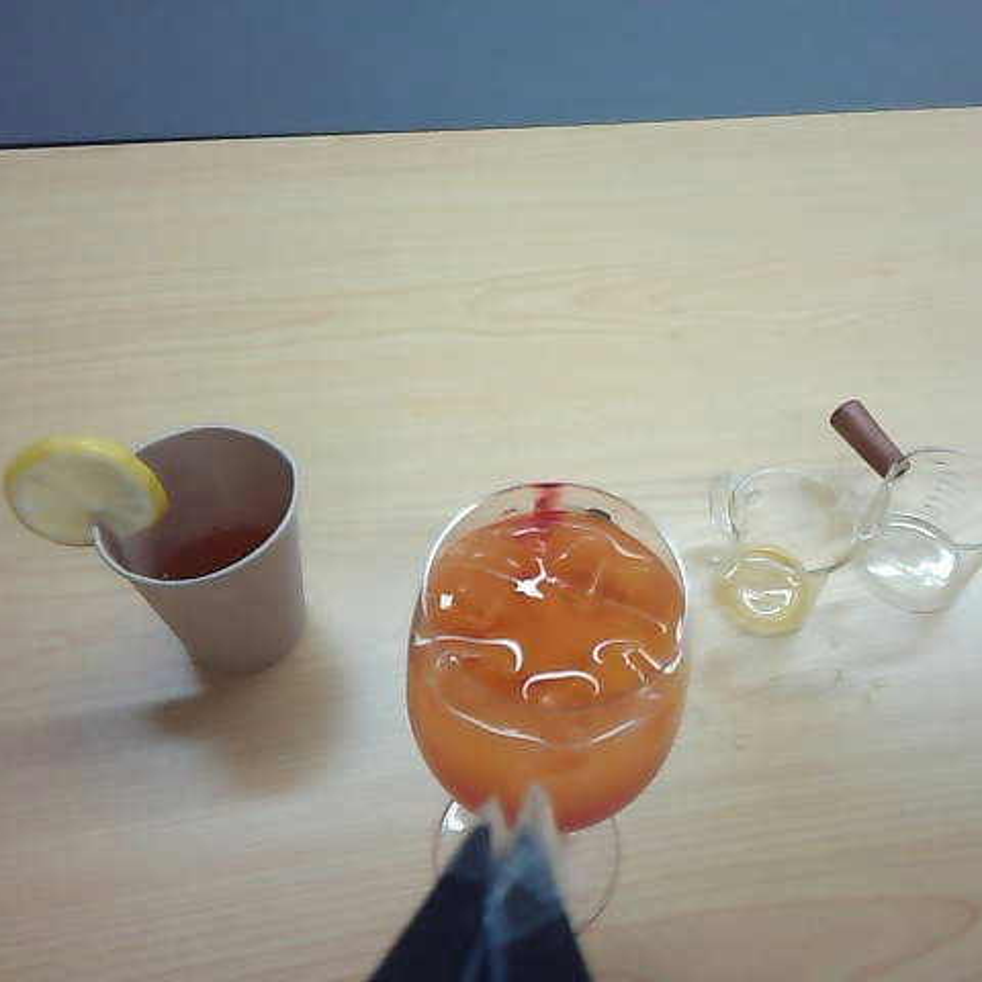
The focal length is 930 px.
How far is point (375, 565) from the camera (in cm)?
45.5
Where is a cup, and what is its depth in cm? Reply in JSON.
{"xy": [215, 588], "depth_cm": 34.5}
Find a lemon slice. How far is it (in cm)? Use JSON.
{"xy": [70, 485], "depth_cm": 34.0}
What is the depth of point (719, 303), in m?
0.60
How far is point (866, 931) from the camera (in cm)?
37.1
